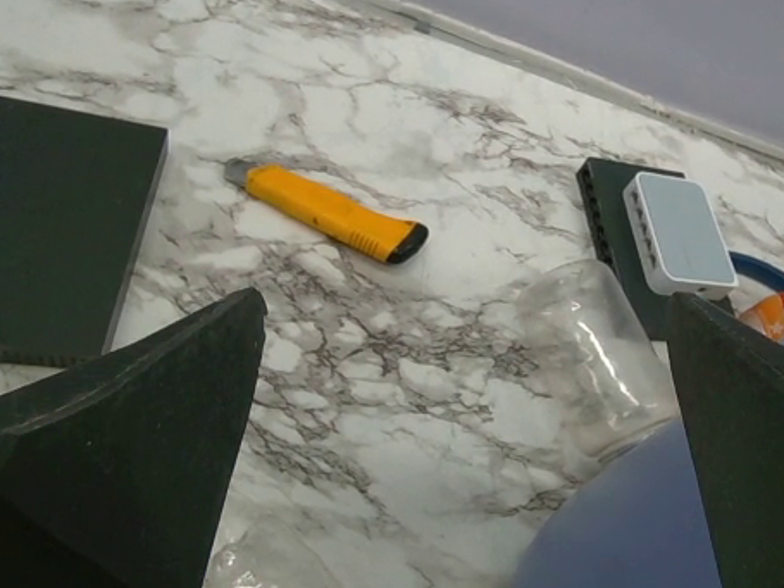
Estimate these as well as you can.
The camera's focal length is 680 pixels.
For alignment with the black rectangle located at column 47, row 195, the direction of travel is left.
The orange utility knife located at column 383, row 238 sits 30.9 cm from the gripper's fingertips.
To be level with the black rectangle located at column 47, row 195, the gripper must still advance 17.6 cm.
